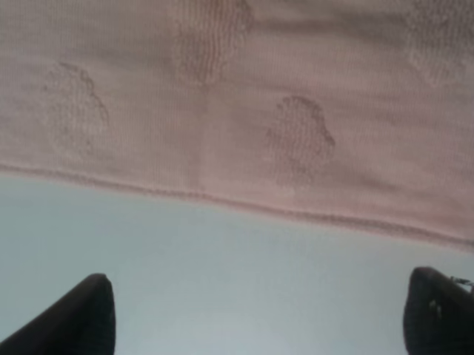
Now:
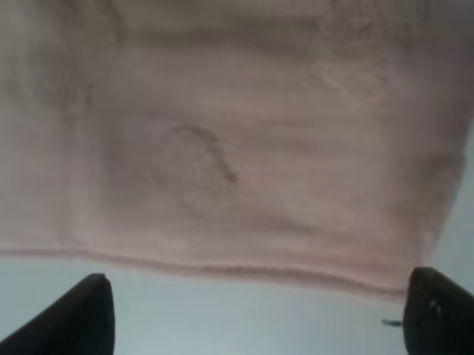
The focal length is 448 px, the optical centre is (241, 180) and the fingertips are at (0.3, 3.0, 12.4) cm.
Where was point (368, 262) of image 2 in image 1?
[444, 217]
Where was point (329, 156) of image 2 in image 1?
[411, 126]
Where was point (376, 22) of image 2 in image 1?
[452, 19]
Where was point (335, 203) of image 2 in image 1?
[416, 167]
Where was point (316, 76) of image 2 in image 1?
[404, 59]
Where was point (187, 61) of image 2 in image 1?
[300, 45]
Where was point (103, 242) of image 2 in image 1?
[222, 188]
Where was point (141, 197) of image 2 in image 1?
[255, 153]
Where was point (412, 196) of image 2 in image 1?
out of view
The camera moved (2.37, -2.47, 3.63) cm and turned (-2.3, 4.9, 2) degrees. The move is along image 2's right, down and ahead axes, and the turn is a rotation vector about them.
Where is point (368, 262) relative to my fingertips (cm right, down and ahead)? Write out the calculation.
Same point in image 1: (444, 217)
Lens distortion: small
With the camera's turn undone = (444, 217) rotated by (2.3, -4.9, -2) degrees = (400, 192)
Shift in y = 192 - 262 = -70 px
Pixels from centre = 192 - 180 = 12 px
Depth = (focal length · move down - pixels from centre · move ahead) / shift = (448 · (-2.47) - 12 · 3.63) / (-70) = (-1106.56 - 43.56) / (-70) = -1150.12 / (-70) = 16.4 cm
Right of the camera = (x - centre x) · depth / focal length = (368 - 241) · 16.4 / 448 = 4.6 cm
Down from the camera = (y - centre y) · depth / focal length = (262 - 180) · 16.4 / 448 = 3.0 cm
From the fingertips = (right, down, depth) - fingertips = (4.6, 3.0, 16.4) - (0.3, 3.0, 12.4) = (4.3, 0.0, 4.0) cm
Between the fingers? no
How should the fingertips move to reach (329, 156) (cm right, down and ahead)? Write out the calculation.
Same point in image 1: (411, 126)
Lens distortion: small
With the camera's turn undone = (411, 126) rotated by (2.3, -4.9, -2) degrees = (367, 104)
Shift in y = 104 - 156 = -52 px
Pixels from centre = 104 - 180 = -76 px
Depth = (focal length · move down - pixels from centre · move ahead) / shift = (448 · (-2.47) - (-76) · 3.63) / (-52) = (-1106.56 - (-275.88)) / (-52) = -830.68 / (-52) = 16.0 cm
Right of the camera = (x - centre x) · depth / focal length = (329 - 241) · 16.0 / 448 = 3.1 cm
Down from the camera = (y - centre y) · depth / focal length = (156 - 180) · 16.0 / 448 = -0.9 cm
From the fingertips = (right, down, depth) - fingertips = (3.1, -0.9, 16.0) - (0.3, 3.0, 12.4) = (2.8, -3.9, 3.6) cm
Between the fingers? no
